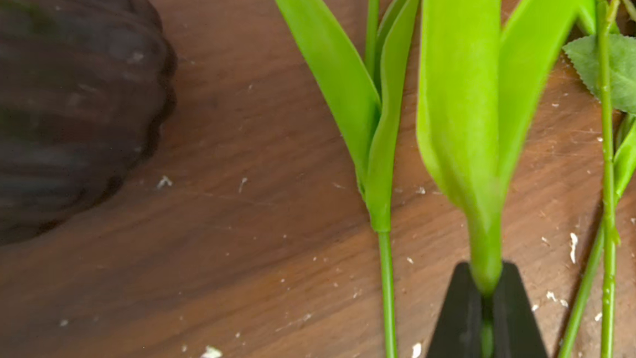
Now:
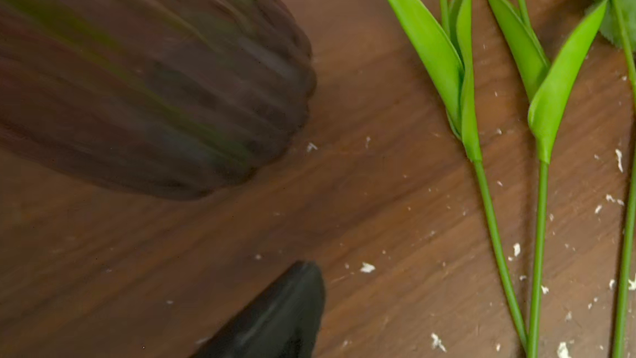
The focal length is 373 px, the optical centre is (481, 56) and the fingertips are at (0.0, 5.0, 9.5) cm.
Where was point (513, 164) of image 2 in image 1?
[434, 236]
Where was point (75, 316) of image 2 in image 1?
out of view
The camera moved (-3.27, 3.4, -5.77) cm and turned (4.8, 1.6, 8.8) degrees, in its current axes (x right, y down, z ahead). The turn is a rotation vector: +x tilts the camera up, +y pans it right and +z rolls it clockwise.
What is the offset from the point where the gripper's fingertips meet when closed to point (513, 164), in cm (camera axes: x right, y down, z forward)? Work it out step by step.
Match in image 1: (434, 236)
Lens distortion: small
With the camera's turn undone = (434, 236) rotated by (-4.8, -1.6, -8.8) degrees = (453, 283)
Disparity in y = 283 - 164 = 119 px
Pixels from centre = 283 - 56 = 227 px
Depth = (focal length * move down - pixels from centre * move ahead) / disparity = (373 * 3.4 - 227 * (-5.77)) / 119 = (1268.2 - (-1309.79)) / 119 = 2577.99 / 119 = 21.7 cm
Right of the camera: about 1.8 cm
Down from the camera: about 5.9 cm
Offset = (right, down, depth) - fingertips = (1.8, 5.9, 21.7) - (0.0, 5.0, 9.5) = (1.8, 0.9, 12.2) cm
Between the fingers? no
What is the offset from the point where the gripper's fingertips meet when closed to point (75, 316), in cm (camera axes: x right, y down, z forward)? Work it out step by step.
Match in image 1: out of view, so can't triangulate
Depth: about 16.1 cm
Right of the camera: about -17.7 cm
Down from the camera: about 10.5 cm
Offset = (right, down, depth) - fingertips = (-17.7, 10.5, 16.1) - (0.0, 5.0, 9.5) = (-17.7, 5.5, 6.6) cm
Between the fingers? no
